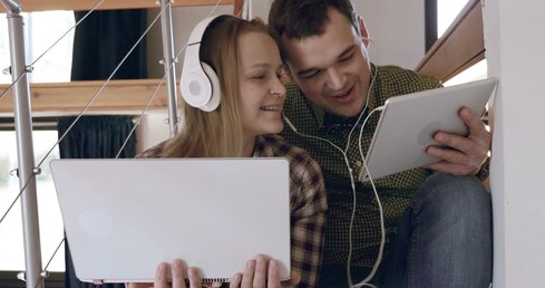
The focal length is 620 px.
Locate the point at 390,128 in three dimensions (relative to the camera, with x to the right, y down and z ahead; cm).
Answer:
(15, -2, 80)

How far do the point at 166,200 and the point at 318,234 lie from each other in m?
0.33

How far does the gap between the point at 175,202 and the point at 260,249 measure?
0.41 feet

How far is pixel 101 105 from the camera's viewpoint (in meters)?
2.82

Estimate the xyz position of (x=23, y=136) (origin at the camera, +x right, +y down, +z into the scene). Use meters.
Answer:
(-0.37, -0.01, 0.91)

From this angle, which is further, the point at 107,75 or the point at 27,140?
the point at 107,75

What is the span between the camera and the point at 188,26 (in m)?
3.49

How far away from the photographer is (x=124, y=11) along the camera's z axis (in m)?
3.43

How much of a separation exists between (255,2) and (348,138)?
3.69ft

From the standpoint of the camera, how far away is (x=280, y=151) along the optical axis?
3.67ft

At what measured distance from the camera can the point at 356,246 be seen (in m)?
1.13

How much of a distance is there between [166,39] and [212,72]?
0.47m

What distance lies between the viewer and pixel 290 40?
115cm

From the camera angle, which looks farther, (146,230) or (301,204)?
(301,204)

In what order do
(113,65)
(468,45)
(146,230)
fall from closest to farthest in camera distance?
(146,230)
(468,45)
(113,65)

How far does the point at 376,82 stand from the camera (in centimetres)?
123

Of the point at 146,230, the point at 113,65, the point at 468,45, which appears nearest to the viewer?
the point at 146,230

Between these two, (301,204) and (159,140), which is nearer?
(301,204)

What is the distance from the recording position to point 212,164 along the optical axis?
0.77 metres

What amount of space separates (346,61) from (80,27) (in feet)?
8.62

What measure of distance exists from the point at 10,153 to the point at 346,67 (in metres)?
3.37

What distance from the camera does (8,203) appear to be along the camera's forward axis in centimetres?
397

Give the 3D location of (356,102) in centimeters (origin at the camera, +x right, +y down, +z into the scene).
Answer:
(16, -8, 116)
